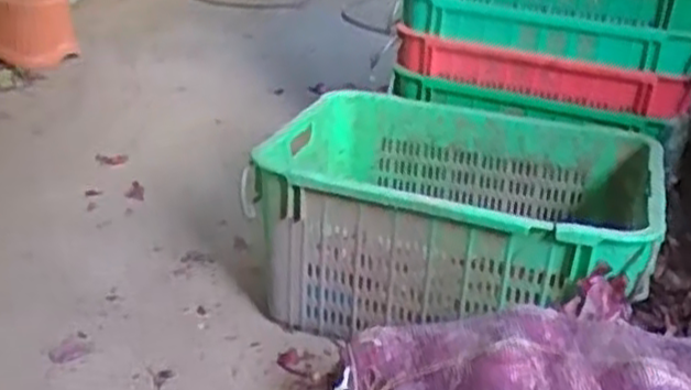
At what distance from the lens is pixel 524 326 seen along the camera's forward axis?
3.115 ft

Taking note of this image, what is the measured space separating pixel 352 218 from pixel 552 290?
11.52 inches

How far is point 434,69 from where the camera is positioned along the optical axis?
1547mm

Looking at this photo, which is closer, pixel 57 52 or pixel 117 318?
pixel 117 318

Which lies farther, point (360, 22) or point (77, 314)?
point (360, 22)

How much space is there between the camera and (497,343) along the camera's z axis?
0.925 meters

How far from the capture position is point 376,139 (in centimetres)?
147.7

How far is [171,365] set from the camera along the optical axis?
1.257m

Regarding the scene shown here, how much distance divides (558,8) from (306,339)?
702 mm

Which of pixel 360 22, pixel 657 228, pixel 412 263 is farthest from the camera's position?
pixel 360 22

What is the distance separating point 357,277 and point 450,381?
0.320 metres

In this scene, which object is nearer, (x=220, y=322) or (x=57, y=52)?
(x=220, y=322)

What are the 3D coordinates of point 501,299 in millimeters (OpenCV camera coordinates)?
(217, 145, 1158)

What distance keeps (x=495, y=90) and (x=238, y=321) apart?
0.618 meters

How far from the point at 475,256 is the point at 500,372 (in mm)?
284

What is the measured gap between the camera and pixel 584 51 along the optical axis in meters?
1.434

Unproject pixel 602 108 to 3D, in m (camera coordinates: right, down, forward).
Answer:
(0.448, -0.151, 1.458)

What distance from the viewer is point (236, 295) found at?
1.397 meters

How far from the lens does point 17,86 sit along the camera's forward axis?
8.210 ft

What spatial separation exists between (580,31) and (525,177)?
0.265m

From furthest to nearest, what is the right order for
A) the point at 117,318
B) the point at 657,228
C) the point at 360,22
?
the point at 360,22
the point at 117,318
the point at 657,228

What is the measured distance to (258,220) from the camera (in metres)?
1.348

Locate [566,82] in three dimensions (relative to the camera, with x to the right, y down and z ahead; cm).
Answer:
(39.1, -20.0, 148.0)
